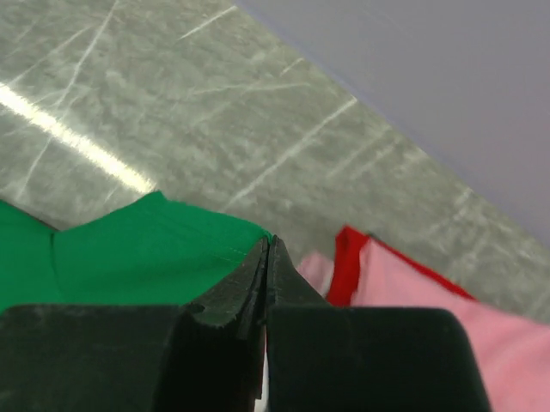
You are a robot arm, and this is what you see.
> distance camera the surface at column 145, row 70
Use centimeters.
Somewhere near 30.5 centimeters.
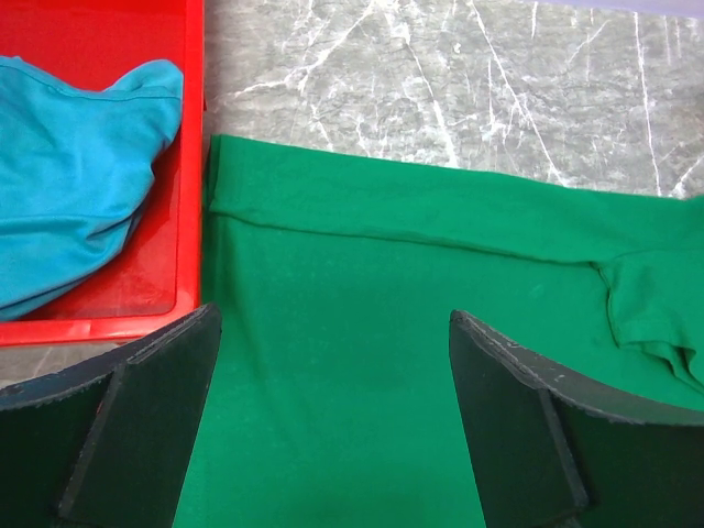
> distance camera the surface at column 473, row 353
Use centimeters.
Somewhere near 12.0 centimeters.
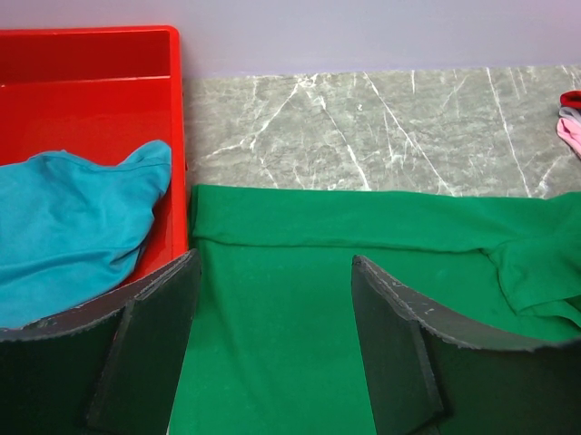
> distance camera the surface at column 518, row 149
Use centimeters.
Somewhere near 54.8 centimeters.
